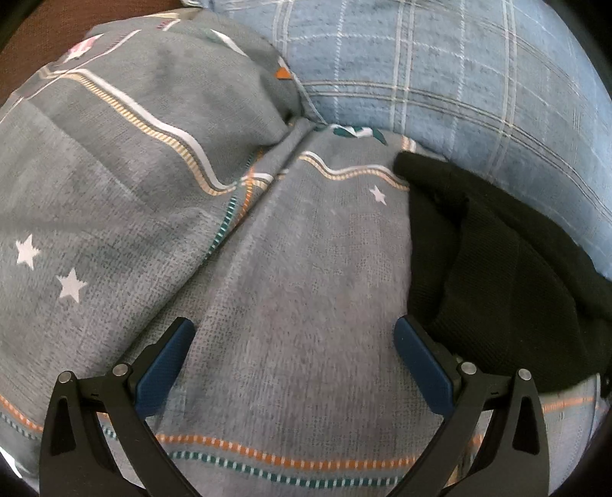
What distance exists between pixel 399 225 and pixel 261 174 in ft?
0.35

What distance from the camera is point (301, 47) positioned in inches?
8.36

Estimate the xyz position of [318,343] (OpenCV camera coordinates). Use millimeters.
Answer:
(11, 43, 101)

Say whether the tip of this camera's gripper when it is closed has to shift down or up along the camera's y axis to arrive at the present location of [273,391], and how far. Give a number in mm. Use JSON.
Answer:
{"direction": "down", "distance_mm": 25}

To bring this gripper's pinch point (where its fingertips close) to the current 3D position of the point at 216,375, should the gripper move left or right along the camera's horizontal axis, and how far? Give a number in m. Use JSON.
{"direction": "left", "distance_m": 0.034}

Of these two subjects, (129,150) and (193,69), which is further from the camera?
(193,69)

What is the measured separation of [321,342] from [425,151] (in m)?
0.26

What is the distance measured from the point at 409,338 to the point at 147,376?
104 mm

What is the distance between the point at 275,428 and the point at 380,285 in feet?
0.29

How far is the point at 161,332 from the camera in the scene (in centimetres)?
10.0

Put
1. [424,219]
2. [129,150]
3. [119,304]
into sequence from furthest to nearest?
[424,219] > [129,150] > [119,304]

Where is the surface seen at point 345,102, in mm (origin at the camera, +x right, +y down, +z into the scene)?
(62, -179, 243)

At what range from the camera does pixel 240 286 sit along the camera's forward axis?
11.2 centimetres

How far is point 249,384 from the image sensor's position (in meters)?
0.09

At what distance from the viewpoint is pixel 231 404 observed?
0.08 m

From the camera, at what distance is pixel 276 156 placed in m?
0.19

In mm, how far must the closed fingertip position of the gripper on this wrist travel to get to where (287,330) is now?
27

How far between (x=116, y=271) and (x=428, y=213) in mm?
195

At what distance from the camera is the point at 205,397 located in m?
0.08

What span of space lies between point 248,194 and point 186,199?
42 mm

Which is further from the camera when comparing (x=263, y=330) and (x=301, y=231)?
(x=301, y=231)

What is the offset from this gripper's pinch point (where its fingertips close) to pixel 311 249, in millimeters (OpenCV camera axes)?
(10, -35, 2)

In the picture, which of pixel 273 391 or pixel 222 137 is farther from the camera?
pixel 222 137

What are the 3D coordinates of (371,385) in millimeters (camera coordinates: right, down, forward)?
(34, 61, 88)

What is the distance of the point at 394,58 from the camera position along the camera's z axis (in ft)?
0.62

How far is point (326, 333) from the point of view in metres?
0.10

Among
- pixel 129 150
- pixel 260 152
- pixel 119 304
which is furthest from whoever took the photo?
pixel 260 152
